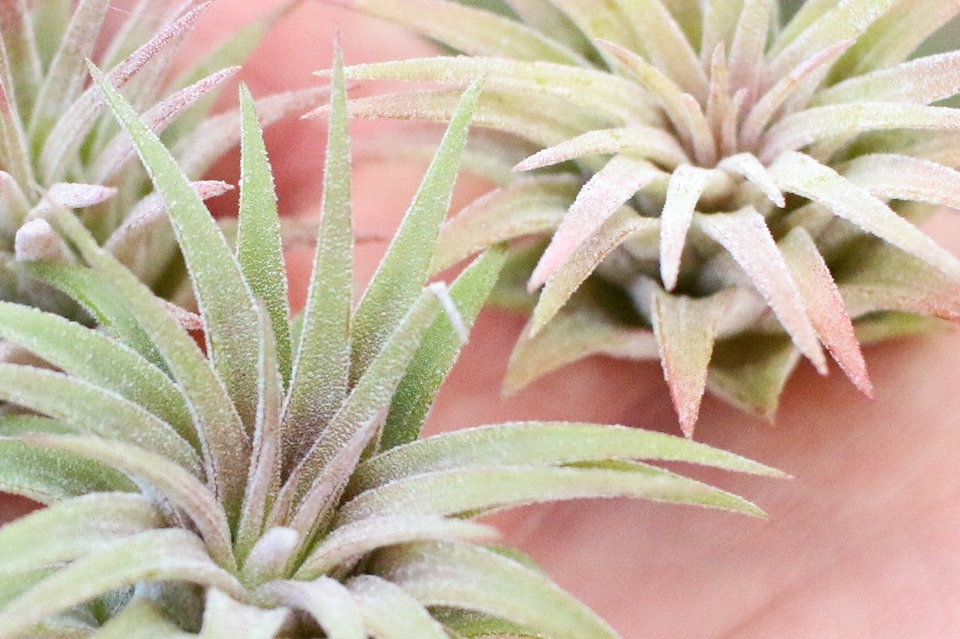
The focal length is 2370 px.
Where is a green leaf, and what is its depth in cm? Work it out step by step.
Location: (533, 488)
Edges: (342, 507), (755, 507)
Size in the image = 755 - 342 = 413 px
Actual size ~ 2.5 cm
Distance from the camera = focal length * actual size / size in the image = 2370 * 2.5 / 413 = 14.3 cm
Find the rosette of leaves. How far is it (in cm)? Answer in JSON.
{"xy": [265, 546], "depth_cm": 14.7}
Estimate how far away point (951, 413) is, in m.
0.186
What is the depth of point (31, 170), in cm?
17.6
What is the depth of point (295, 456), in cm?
15.6
